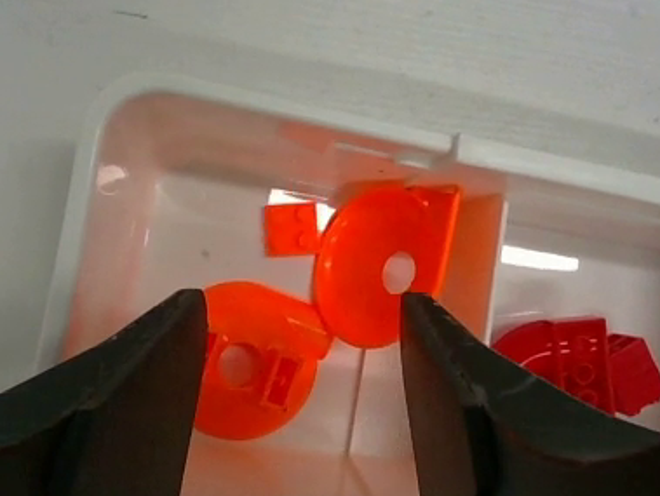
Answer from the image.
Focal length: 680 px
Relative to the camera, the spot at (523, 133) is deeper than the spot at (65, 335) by 8.4 cm.
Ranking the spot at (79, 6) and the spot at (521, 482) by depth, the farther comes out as the spot at (79, 6).
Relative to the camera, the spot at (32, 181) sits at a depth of 20.1 cm.
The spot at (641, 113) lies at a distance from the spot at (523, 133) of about 4.6 cm.
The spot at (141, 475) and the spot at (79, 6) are 15.6 cm apart.
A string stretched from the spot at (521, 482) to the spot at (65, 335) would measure 11.0 cm.
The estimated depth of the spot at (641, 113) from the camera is 23.8 cm.
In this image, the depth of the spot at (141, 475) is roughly 10.3 cm.
